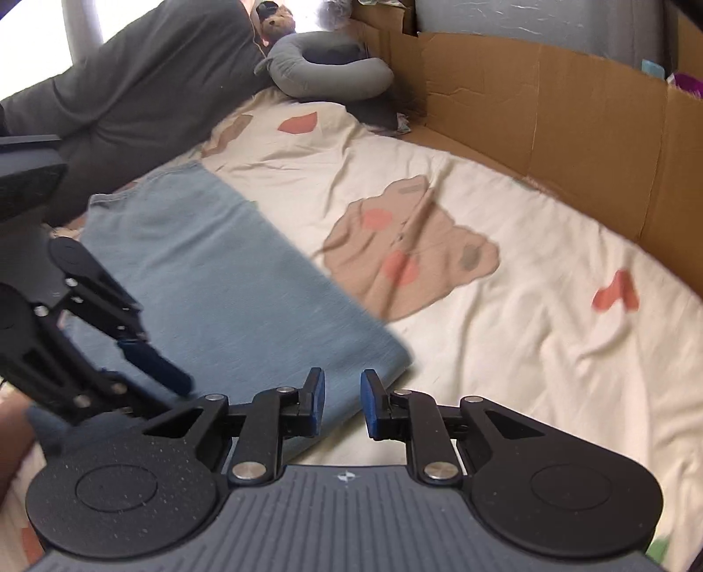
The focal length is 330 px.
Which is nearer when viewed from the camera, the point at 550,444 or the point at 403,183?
the point at 550,444

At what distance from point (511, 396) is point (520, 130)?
435 millimetres

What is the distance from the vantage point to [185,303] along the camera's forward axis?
29.2 cm

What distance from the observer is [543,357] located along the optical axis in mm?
222

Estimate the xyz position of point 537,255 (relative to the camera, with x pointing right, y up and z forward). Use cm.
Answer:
(19.3, 4.6, 30.0)

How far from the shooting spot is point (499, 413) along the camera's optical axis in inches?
3.16

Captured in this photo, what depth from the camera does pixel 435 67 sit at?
53.0 centimetres

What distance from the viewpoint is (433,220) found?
35.6 centimetres

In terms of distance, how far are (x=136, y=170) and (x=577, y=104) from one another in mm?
913

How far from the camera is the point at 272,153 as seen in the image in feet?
1.739

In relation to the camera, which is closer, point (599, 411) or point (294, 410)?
point (294, 410)

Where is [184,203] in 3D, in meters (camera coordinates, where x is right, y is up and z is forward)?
(-0.235, 0.136, 0.406)

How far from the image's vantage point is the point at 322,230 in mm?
364

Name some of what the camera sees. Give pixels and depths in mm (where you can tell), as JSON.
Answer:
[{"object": "grey ring pillow", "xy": [328, 69]}, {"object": "dark grey cloth", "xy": [145, 88], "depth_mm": 547}]

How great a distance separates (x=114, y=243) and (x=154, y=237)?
69 millimetres

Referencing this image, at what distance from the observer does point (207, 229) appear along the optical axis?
0.357m

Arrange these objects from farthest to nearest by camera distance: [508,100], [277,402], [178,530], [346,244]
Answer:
[508,100], [346,244], [277,402], [178,530]

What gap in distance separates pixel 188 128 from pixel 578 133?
0.805m
